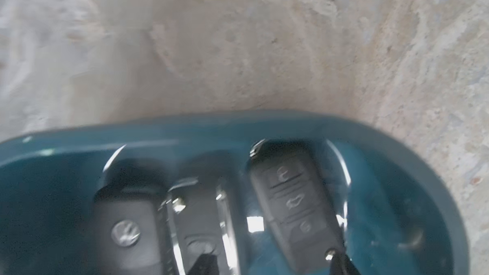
Figure out the three-component gripper-frame offset to the black flip key located at column 287, row 181. Report lengths in millimeters.

The move is 7 millimetres right, 1 millimetre up and 39 millimetres forward.

